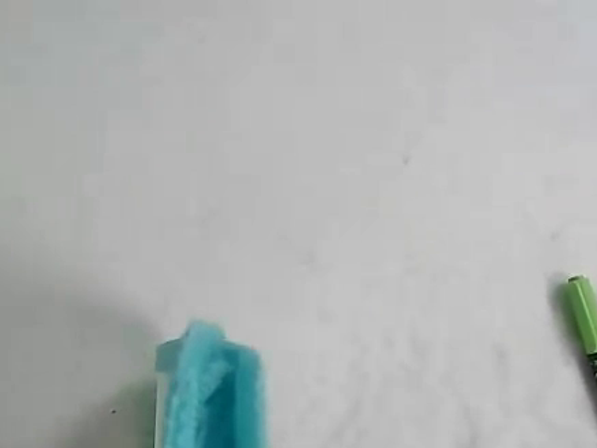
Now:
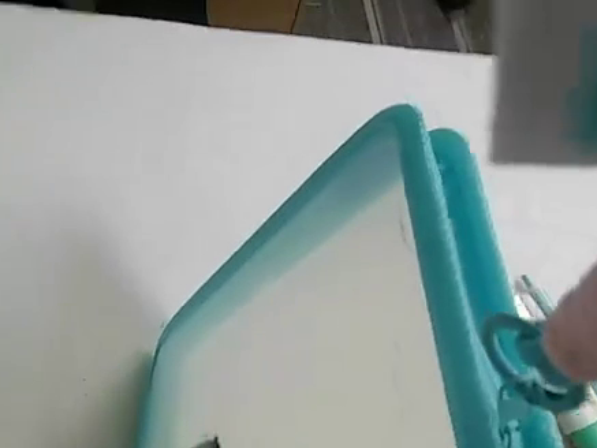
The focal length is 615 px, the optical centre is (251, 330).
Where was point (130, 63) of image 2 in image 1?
out of view
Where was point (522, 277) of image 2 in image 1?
out of view
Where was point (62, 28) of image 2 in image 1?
out of view
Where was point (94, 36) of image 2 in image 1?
out of view
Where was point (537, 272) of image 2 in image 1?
out of view
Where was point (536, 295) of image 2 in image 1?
out of view
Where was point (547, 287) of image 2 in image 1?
out of view
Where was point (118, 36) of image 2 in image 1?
out of view
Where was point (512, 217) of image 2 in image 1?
out of view
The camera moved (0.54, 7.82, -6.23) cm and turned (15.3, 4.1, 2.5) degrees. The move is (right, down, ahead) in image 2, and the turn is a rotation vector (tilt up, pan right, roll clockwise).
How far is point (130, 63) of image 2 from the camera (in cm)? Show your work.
In image 1: out of view, so can't triangulate
Depth by eye: about 41.4 cm
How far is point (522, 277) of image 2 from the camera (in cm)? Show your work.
In image 1: out of view, so can't triangulate
Depth by eye: about 38.2 cm
